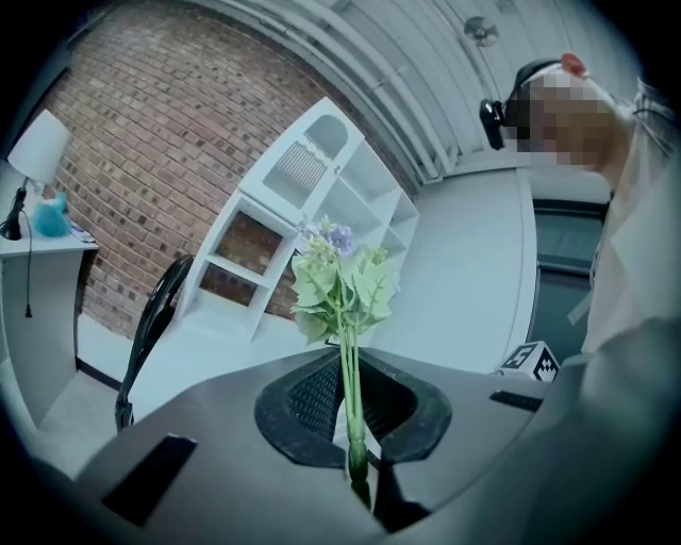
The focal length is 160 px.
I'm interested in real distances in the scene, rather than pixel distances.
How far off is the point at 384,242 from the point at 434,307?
59.9cm

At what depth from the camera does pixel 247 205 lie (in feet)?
1.786

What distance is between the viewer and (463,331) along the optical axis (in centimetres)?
86.3

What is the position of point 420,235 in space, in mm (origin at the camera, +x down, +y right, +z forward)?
(-322, 727, 1433)

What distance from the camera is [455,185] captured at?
1.369 metres

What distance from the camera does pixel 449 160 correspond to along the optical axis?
123.5cm

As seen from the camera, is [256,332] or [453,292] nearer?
[256,332]

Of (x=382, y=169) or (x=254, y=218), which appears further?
(x=382, y=169)

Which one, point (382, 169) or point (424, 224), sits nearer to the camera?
point (382, 169)

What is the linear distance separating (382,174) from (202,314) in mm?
1219

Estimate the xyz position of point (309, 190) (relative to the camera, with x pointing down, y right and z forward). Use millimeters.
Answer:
(-330, -145, 620)

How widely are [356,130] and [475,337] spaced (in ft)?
4.558

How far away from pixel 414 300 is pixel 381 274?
1218 millimetres

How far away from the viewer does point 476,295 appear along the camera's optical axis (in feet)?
2.948

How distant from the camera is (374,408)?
0.080 metres

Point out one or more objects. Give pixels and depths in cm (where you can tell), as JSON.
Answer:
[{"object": "green stems", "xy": [348, 394], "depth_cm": 8.9}, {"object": "blooms", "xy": [338, 243]}]

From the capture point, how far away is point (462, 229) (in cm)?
115.7

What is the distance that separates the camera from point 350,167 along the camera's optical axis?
97.6cm
